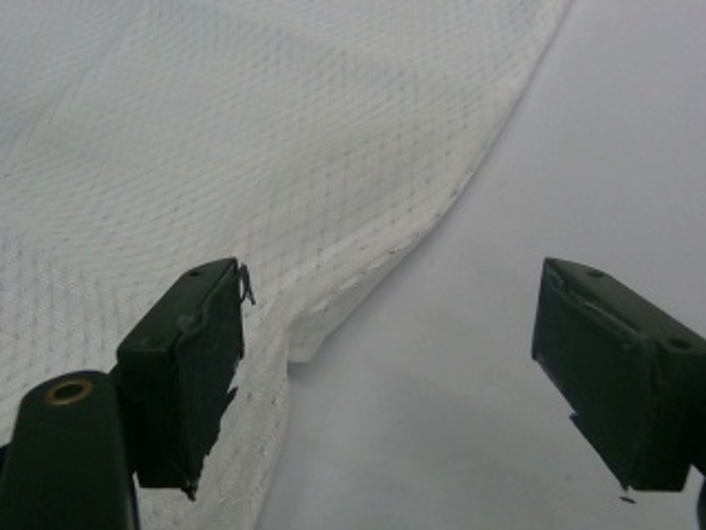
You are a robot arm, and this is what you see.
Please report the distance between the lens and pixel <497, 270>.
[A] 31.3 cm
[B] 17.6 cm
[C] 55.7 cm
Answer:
[B] 17.6 cm
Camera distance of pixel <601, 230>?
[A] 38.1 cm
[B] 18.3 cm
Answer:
[B] 18.3 cm
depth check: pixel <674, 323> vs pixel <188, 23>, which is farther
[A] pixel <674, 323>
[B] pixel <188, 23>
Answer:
[B] pixel <188, 23>
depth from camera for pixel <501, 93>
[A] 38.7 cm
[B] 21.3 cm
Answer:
[B] 21.3 cm
